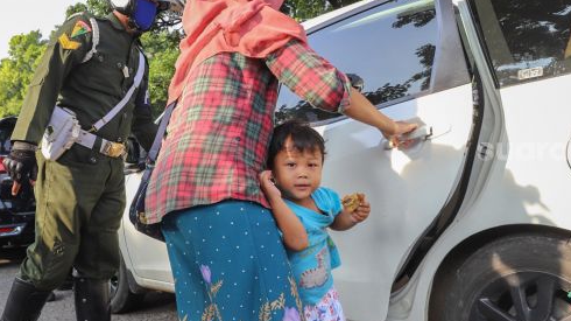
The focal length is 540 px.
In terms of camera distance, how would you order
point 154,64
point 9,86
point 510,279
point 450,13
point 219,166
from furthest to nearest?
point 9,86, point 154,64, point 450,13, point 510,279, point 219,166

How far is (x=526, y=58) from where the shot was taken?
1735 millimetres

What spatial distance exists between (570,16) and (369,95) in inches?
29.5

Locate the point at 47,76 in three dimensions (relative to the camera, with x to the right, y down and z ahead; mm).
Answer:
(-934, -329, 2107)

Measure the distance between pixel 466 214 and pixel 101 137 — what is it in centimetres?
152

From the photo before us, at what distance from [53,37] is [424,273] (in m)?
1.73

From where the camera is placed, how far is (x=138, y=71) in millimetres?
2529

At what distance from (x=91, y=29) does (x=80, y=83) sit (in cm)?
23

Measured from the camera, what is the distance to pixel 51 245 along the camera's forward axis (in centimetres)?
224

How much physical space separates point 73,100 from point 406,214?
4.78 ft

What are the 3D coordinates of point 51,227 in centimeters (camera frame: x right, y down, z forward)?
(-96, 27, 223)

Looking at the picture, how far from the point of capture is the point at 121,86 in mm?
2431

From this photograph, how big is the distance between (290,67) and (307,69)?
4 centimetres

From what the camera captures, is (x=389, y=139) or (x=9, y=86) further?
(x=9, y=86)

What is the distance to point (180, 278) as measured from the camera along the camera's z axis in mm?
1491

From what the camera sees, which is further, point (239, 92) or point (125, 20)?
point (125, 20)

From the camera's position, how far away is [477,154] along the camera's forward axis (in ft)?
5.63

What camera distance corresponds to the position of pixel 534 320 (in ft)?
5.26

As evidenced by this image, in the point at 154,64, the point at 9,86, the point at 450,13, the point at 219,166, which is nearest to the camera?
the point at 219,166

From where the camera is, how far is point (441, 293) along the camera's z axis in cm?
191

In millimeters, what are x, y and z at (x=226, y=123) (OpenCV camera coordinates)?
(-146, -93, 1335)

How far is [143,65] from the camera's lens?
2593mm
